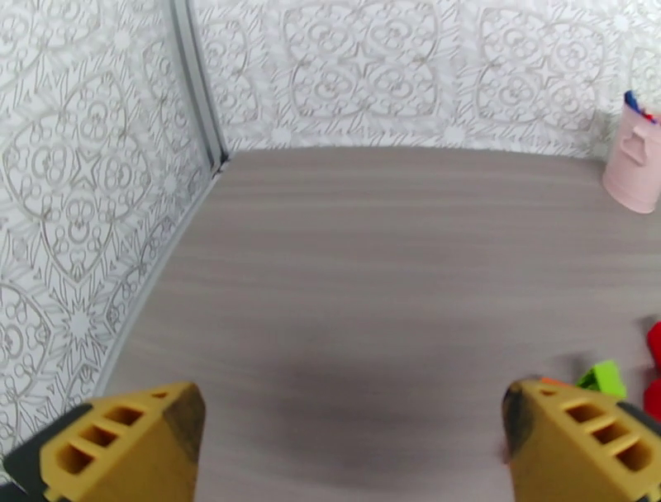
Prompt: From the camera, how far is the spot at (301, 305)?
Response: About 10.5 inches.

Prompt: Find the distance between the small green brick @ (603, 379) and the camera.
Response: About 6.2 inches.

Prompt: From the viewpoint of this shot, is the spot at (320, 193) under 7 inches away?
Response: No.

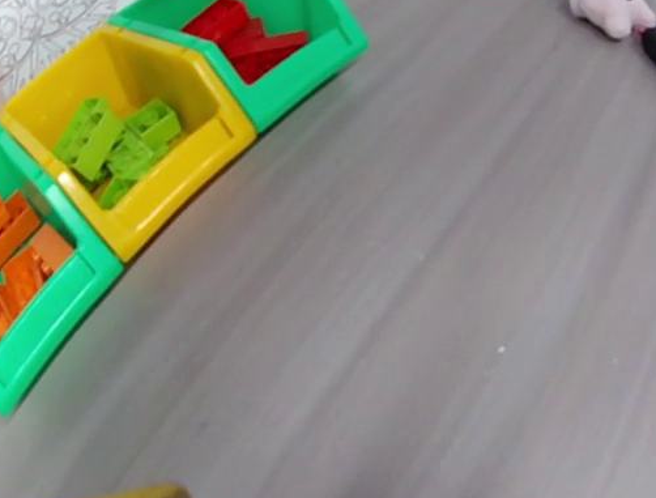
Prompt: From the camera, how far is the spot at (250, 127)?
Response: About 13.6 inches.

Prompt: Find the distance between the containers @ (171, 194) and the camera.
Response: About 12.6 inches.

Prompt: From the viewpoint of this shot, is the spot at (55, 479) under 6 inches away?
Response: No.

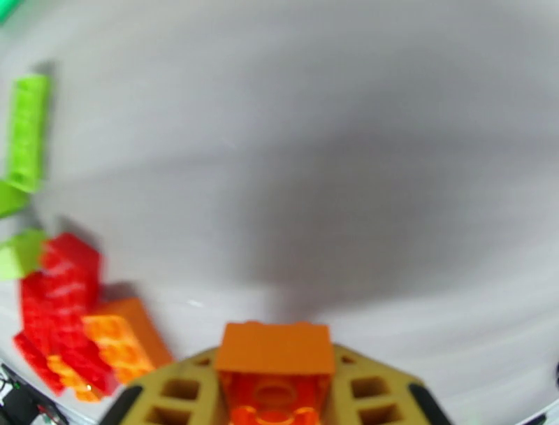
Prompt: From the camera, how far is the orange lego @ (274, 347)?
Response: About 2.8 inches.

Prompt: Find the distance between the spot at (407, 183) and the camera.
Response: About 3.8 inches.

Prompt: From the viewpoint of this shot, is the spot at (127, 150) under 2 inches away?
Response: No.

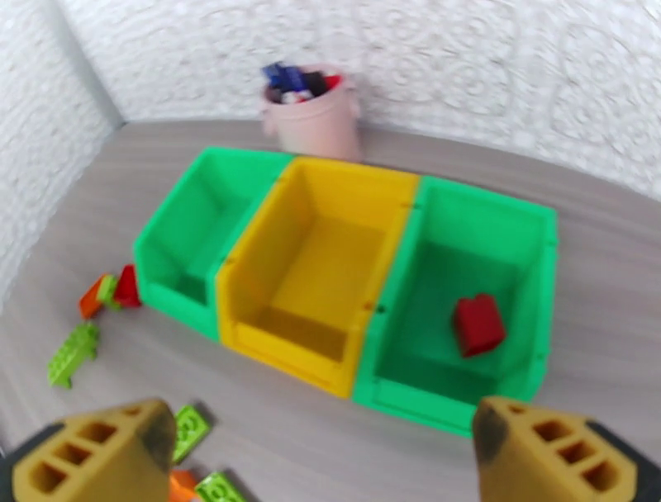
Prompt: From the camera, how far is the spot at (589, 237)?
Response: About 11.5 inches.

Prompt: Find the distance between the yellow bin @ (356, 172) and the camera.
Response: About 11.6 inches.

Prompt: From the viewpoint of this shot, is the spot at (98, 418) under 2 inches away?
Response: No.

